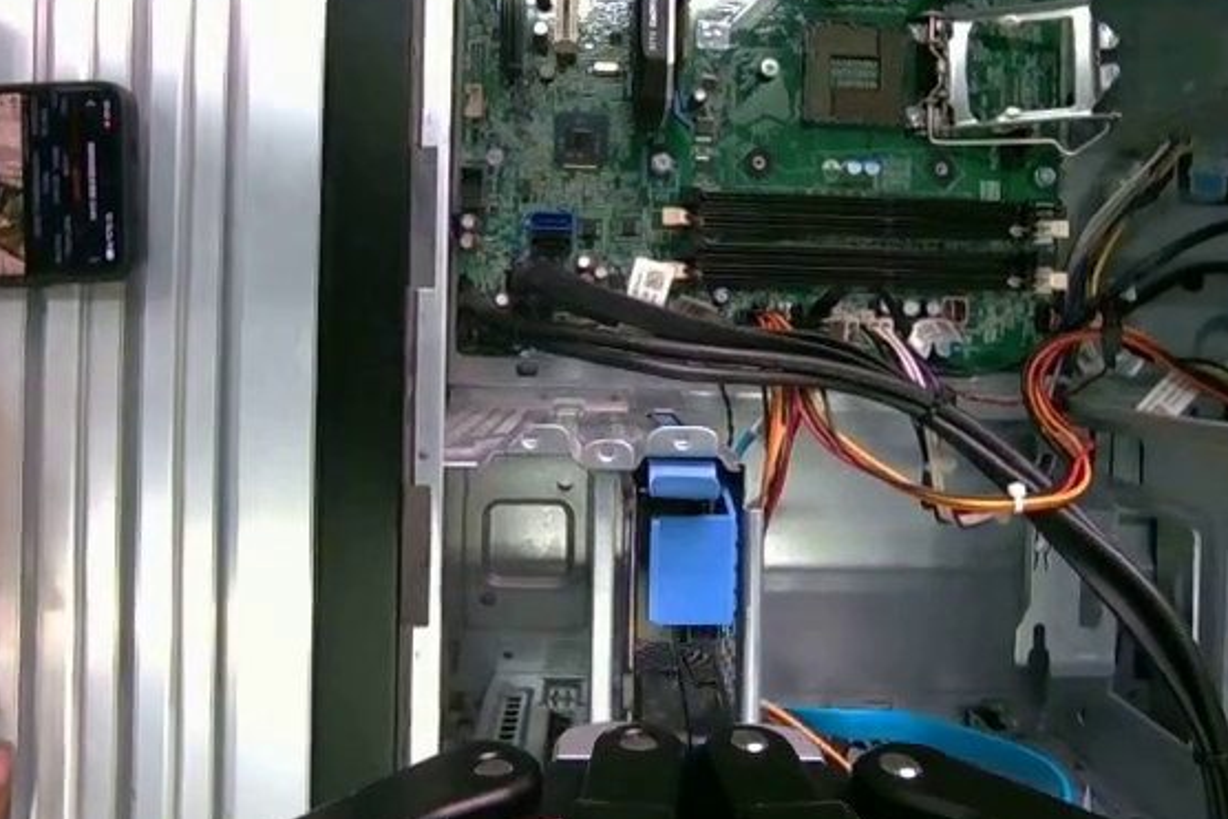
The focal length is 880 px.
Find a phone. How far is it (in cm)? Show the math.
Location: (32, 182)
Endpoints: (29, 84), (29, 281)
Size in the image = 281 - 84 = 197 px
Actual size ≈ 7.8 cm
Depth = focal length × actual size / size in the image = 880 × 7.8 / 197 = 34.8 cm
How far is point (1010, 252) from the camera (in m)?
0.350
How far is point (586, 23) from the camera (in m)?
0.345
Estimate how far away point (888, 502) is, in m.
0.371
